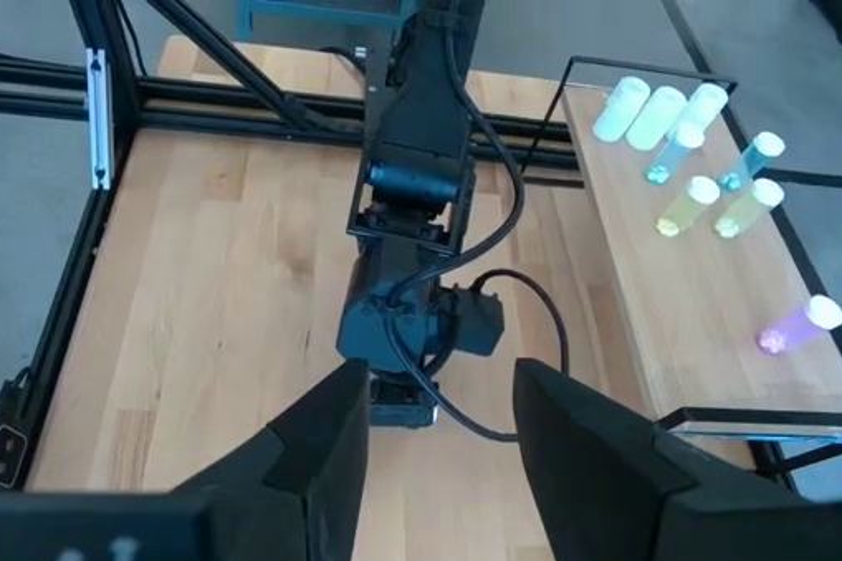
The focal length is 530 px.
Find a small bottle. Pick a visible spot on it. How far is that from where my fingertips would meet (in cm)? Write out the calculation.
Where the fingertips would meet: pixel (434, 383), depth: about 10.9 cm
Small bottle: pixel (700, 196), depth: about 46.5 cm
Ahead = object depth - fingertip depth = 46.5 - 10.9 = 35.6 cm
Right of the fingertips: about 27.1 cm
Down from the fingertips: about -10.4 cm
Straight-line distance = sqrt(ahead^2 + right^2 + down^2) = sqrt(35.6^2 + 27.1^2 + (-10.4)^2) = 45.9 cm
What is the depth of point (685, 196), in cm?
47.2
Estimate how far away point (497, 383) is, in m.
0.569
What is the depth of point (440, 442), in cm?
52.6
